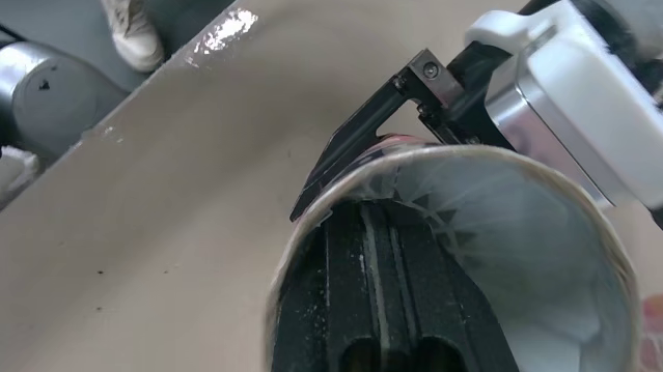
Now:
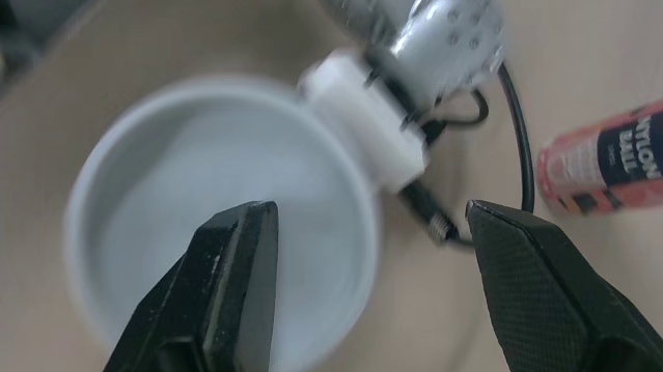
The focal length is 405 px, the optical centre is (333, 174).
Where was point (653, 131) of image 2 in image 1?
out of view
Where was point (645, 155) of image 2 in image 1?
out of view
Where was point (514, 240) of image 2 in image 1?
on the gripper
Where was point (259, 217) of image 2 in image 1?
on the gripper
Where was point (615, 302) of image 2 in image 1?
on the gripper
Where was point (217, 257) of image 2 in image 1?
on the gripper
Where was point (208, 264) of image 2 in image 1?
on the gripper
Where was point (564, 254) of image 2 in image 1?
on the gripper
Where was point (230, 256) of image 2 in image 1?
on the gripper
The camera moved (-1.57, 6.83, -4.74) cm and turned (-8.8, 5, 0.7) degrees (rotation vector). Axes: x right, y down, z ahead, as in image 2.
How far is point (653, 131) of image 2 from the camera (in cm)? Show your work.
Match in image 1: out of view, so can't triangulate
Depth ≈ 22.2 cm
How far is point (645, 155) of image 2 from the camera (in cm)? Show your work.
Match in image 1: out of view, so can't triangulate
Depth ≈ 22.6 cm
